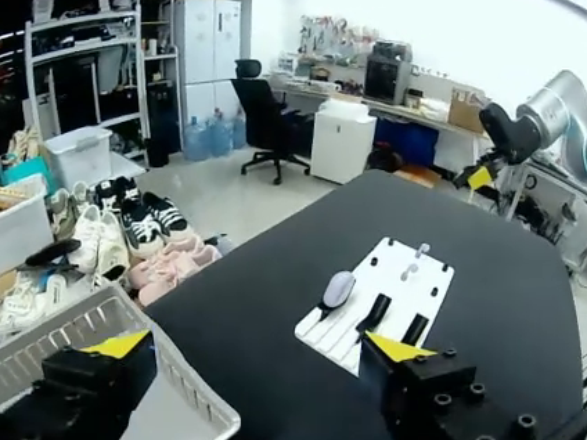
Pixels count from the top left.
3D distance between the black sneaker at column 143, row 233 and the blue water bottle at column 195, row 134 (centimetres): 230.1
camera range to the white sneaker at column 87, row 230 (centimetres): 81.6
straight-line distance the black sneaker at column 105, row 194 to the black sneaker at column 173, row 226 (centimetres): 40.0
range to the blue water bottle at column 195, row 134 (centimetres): 293.2
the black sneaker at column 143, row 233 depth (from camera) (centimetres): 88.5
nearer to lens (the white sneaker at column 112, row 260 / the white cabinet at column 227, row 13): white sneaker
